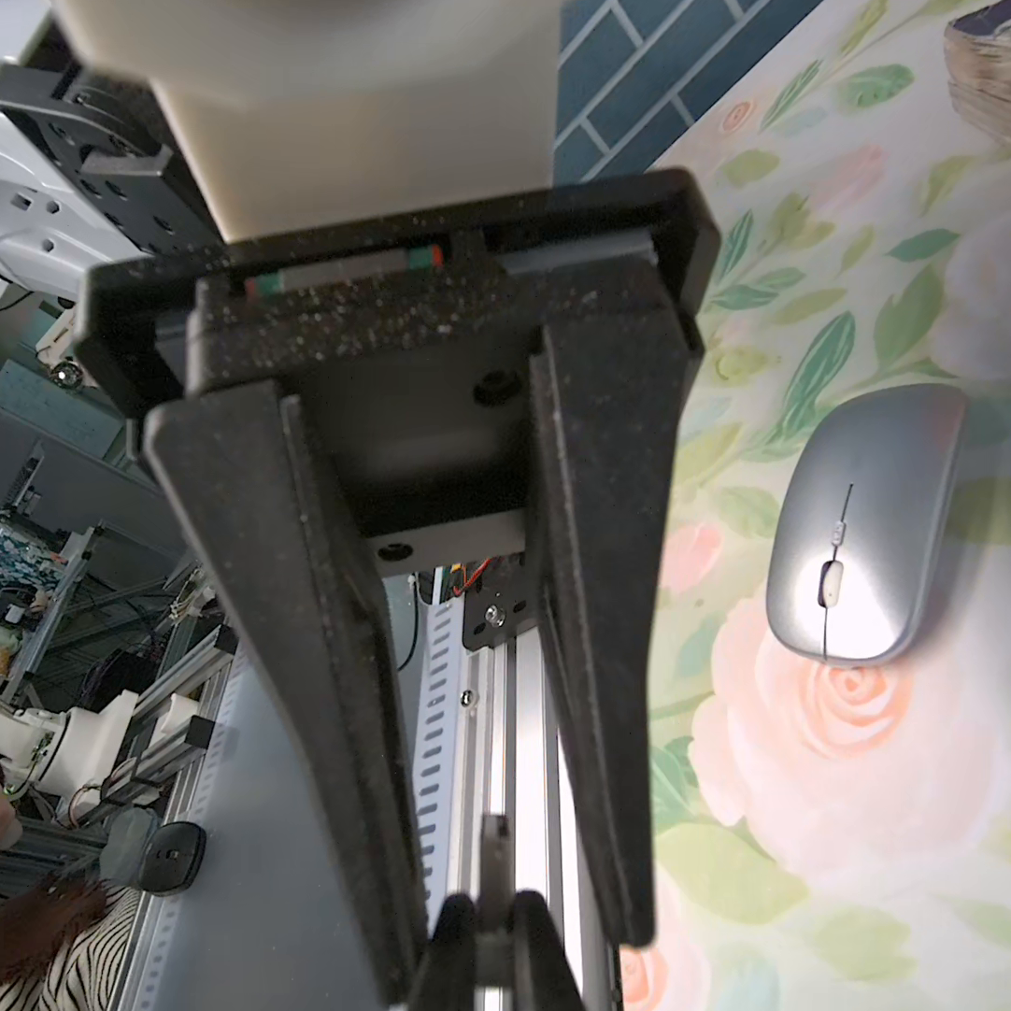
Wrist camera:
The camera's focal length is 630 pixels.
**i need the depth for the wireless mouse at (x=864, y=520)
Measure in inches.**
around 9 in

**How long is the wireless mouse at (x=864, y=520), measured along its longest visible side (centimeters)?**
around 11 cm

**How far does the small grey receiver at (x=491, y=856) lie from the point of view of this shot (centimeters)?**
around 10 cm

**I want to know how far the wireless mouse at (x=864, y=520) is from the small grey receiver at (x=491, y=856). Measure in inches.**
around 8 in

